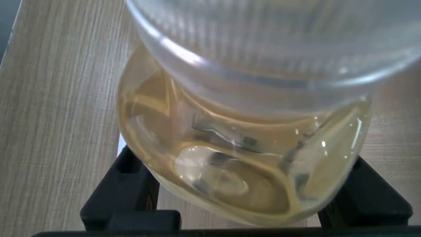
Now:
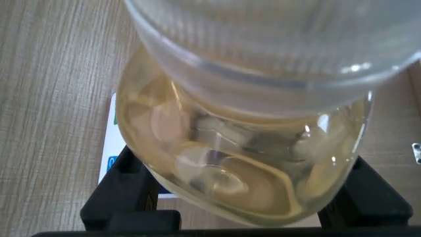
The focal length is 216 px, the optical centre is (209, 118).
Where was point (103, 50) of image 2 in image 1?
[117, 56]
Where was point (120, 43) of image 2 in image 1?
[132, 49]
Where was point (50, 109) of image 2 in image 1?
[74, 109]
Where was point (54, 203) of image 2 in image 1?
[79, 184]
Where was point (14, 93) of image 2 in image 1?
[47, 98]
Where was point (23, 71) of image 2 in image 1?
[53, 80]
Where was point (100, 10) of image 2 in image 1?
[114, 22]
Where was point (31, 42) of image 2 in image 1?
[59, 56]
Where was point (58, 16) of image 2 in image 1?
[79, 32]
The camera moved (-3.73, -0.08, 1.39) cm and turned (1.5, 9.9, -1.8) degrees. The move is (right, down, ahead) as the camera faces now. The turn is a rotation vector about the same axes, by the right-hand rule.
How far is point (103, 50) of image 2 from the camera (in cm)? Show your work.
Match in image 1: (117, 56)
Lens distortion: small
With the camera's turn undone = (117, 56) rotated by (-1.5, -9.9, 1.8) degrees = (72, 53)
Shift in x = 72 - 103 = -31 px
Pixels from centre = 72 - 209 = -137 px
Depth = (focal length × move right - pixels from centre × move ahead) / shift = (216 × (-3.73) - (-137) × 1.39) / (-31) = (-805.68 - (-190.43)) / (-31) = -615.25 / (-31) = 19.8 cm
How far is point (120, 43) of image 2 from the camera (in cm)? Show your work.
Match in image 1: (132, 49)
Lens distortion: small
With the camera's turn undone = (132, 49) rotated by (-1.5, -9.9, 1.8) degrees = (90, 47)
Shift in x = 90 - 120 = -30 px
Pixels from centre = 90 - 209 = -119 px
Depth = (focal length × move right - pixels from centre × move ahead) / shift = (216 × (-3.73) - (-119) × 1.39) / (-30) = (-805.68 - (-165.41)) / (-30) = -640.27 / (-30) = 21.3 cm
